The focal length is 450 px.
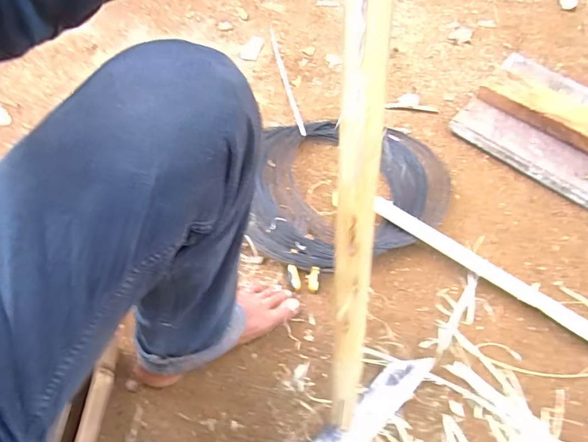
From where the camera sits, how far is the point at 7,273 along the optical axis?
320 millimetres

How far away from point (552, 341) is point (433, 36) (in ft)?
2.51

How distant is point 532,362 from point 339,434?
32.2cm

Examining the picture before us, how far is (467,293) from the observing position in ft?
2.40

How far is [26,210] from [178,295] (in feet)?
0.57

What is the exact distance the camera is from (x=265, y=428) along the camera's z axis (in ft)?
1.94

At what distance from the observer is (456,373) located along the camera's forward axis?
644mm

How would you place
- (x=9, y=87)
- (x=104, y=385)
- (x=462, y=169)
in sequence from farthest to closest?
1. (x=9, y=87)
2. (x=462, y=169)
3. (x=104, y=385)

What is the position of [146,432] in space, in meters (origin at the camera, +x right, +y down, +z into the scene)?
(-0.196, 0.280, 0.586)

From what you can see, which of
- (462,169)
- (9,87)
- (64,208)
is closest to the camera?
(64,208)

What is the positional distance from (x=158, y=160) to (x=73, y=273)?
4.22 inches

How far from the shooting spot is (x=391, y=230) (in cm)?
75.6

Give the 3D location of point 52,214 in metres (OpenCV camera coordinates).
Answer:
(-0.163, -0.004, 0.305)

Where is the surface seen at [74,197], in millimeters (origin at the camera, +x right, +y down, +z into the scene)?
(-147, -15, 302)

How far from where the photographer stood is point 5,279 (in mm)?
321

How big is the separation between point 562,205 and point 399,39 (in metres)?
0.54

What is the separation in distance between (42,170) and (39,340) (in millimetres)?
135

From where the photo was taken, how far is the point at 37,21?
297mm

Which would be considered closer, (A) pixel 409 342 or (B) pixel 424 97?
(A) pixel 409 342

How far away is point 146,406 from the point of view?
605 mm

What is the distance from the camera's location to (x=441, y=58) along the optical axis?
1.07m
